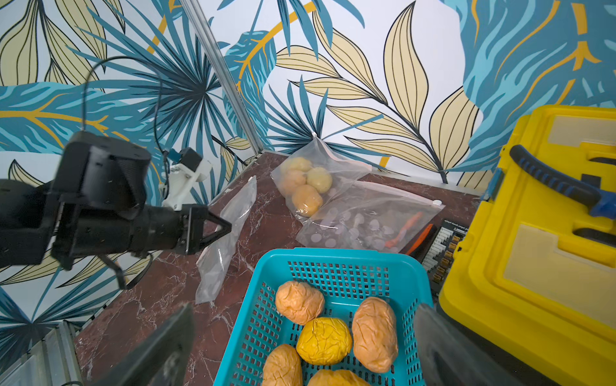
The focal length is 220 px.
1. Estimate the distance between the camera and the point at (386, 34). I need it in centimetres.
42.3
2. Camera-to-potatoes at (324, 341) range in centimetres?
32.6
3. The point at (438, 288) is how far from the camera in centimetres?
36.7
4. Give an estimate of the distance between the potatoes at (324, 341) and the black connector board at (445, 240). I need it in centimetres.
27.7
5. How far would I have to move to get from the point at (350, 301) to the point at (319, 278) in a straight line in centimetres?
7.0
